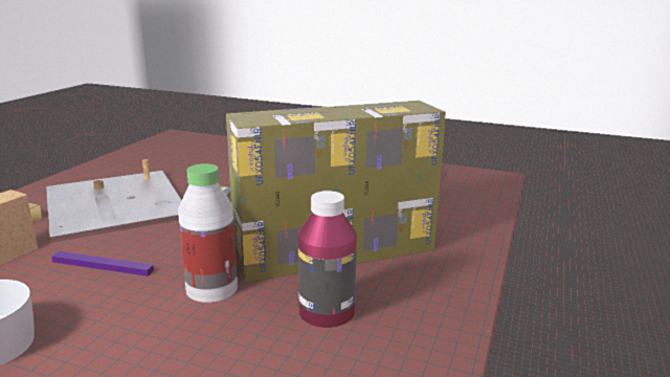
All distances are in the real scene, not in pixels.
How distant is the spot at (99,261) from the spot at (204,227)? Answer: approx. 17.4 cm
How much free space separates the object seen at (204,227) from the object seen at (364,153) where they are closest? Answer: approx. 0.9 cm
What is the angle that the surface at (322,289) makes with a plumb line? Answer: approx. 0 deg
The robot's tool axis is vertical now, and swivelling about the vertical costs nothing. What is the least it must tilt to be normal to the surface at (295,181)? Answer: approx. 90 deg
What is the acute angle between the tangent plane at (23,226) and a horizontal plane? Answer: approx. 90 deg
